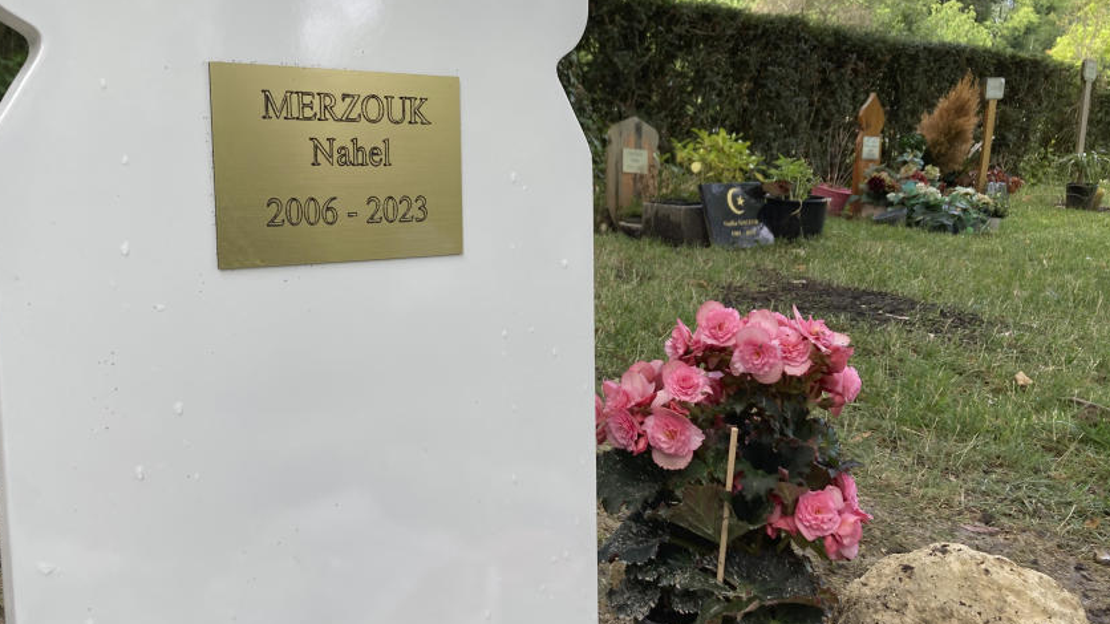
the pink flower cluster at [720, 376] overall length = 26 cm.
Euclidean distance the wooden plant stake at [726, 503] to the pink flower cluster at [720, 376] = 13 cm.
